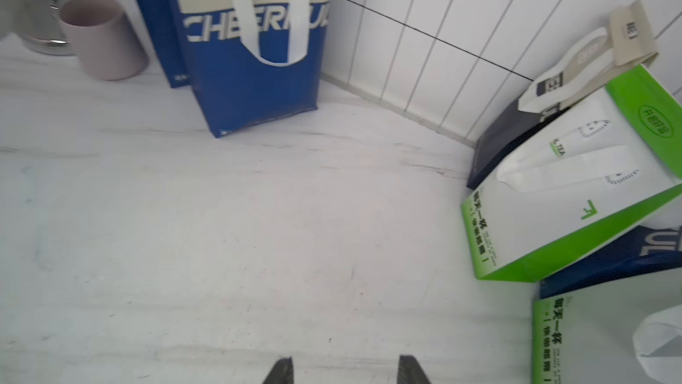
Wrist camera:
> If the camera were level and pointing due north, would the bag at (x=656, y=352) be toward the west or east?
east
> Relative to the white handle strap at (x=606, y=162), is a rightward gripper move in the camera view a move away from or toward it?
toward
